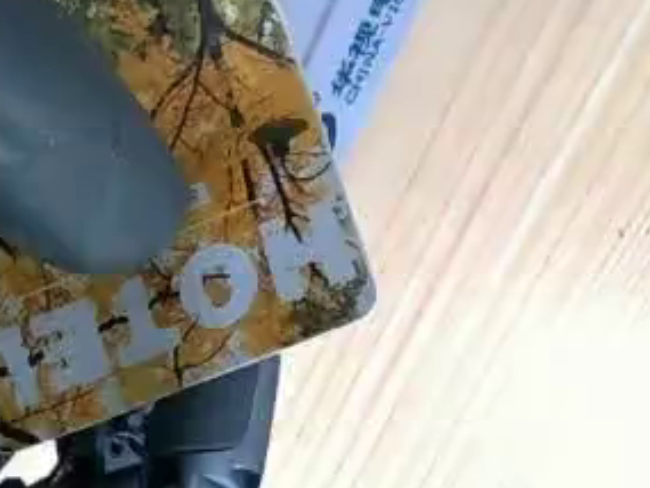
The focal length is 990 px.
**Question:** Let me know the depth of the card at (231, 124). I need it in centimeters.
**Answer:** 12.0

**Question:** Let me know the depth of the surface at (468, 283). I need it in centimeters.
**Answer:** 22.2

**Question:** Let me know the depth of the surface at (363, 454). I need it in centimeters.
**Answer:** 23.3

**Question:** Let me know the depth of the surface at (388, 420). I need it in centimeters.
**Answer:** 23.2

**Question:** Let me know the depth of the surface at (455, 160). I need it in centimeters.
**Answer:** 20.1

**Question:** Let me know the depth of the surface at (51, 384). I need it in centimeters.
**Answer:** 12.0

